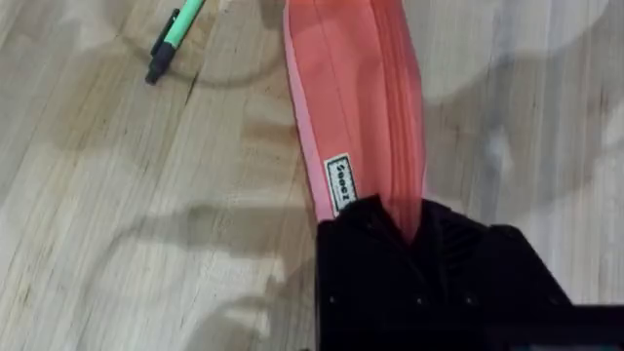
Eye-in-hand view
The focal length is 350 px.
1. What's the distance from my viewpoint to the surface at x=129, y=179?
approximately 24.8 centimeters
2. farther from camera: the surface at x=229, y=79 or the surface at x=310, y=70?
the surface at x=229, y=79
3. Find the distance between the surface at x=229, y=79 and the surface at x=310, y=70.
approximately 8.5 centimeters
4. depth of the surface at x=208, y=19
approximately 28.1 centimeters
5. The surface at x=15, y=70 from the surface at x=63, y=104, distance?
approximately 4.3 centimeters
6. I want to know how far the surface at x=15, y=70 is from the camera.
approximately 25.5 centimeters
